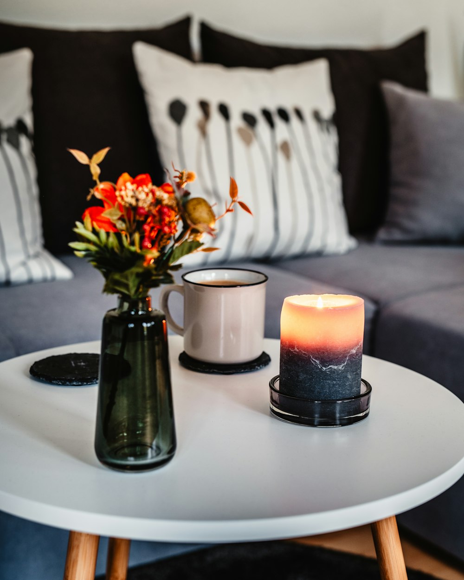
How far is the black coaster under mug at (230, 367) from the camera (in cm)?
80.2
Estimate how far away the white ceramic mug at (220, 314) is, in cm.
78.8
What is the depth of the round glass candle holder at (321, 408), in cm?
65.0
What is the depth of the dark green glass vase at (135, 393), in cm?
54.8
